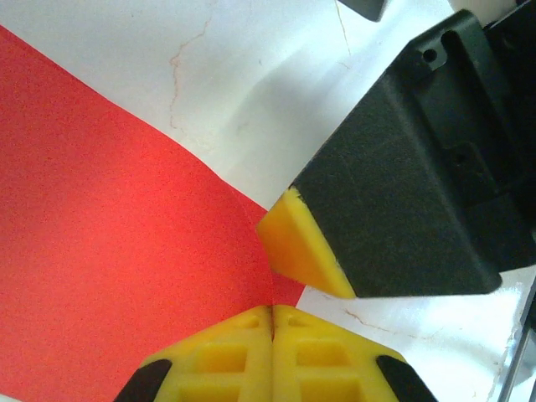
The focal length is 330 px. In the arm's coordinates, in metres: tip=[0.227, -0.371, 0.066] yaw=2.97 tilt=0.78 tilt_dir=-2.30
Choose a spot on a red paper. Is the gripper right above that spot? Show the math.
Red paper: pixel (131, 250)
Going straight down, the gripper lands at: (220, 305)
Gap right in the image ≈ -0.035 m
Gap up in the image ≈ 0.022 m
Image right, in the arm's axes = (cos(yaw), sin(yaw)) = (cos(2.97), sin(2.97)) = (-0.985, 0.171)
Image up, in the arm's axes = (-sin(yaw), cos(yaw)) = (-0.171, -0.985)
Move = gap right × image right + gap up × image up = -0.035 × (-0.985, 0.171) + 0.022 × (-0.171, -0.985) = (0.031, -0.028) m
Target = tip + move = (0.227, -0.371) + (0.031, -0.028) = (0.258, -0.399) m
Length of the move = √(0.031² + (-0.028)²) = 0.042 m
Lined up (within 0.02 m)? 0.042 ≥ 0.02, so no
